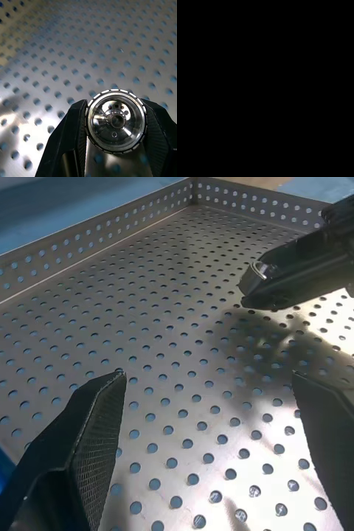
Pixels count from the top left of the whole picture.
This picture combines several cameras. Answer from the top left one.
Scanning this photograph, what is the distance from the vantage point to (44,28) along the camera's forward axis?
21.5cm

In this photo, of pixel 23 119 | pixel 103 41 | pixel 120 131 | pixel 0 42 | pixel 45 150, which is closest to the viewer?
pixel 45 150

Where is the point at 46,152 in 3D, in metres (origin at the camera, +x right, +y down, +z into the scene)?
(-0.017, 0.027, 0.060)

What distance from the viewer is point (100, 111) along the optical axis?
3.60 inches

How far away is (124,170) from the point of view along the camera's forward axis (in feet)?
0.349

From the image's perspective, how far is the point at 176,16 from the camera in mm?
182

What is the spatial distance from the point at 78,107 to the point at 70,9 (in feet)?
0.647

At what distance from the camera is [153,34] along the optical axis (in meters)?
0.172

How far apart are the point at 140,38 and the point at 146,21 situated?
0.109 feet

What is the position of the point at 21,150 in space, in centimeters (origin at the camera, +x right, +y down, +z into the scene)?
(-5.8, 5.4, 12.8)

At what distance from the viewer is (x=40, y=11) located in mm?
238

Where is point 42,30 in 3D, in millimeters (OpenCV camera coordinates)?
(-67, -85, 214)

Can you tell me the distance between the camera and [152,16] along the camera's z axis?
0.188 metres

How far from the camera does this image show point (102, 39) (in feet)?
0.599

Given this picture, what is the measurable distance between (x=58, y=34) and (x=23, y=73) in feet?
0.236

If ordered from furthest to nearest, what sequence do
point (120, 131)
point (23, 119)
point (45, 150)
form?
point (23, 119), point (120, 131), point (45, 150)

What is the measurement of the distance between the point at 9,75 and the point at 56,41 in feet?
0.234

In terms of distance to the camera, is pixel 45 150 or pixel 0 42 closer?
pixel 45 150

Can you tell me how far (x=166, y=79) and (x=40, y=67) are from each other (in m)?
0.139

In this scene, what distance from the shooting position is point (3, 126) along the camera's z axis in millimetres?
144

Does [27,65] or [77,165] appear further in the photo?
[27,65]

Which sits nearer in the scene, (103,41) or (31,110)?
(31,110)

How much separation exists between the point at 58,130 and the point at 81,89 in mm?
81
